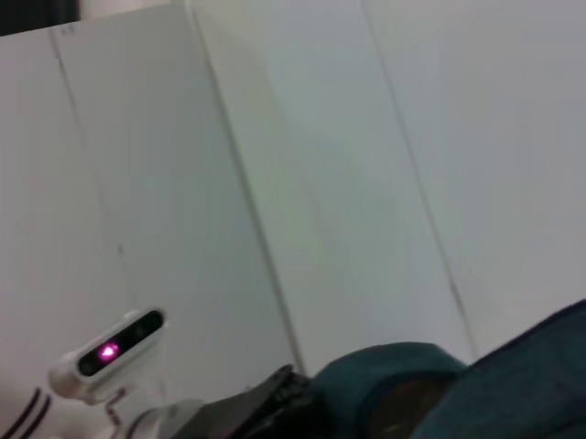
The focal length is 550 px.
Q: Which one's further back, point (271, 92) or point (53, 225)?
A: point (53, 225)
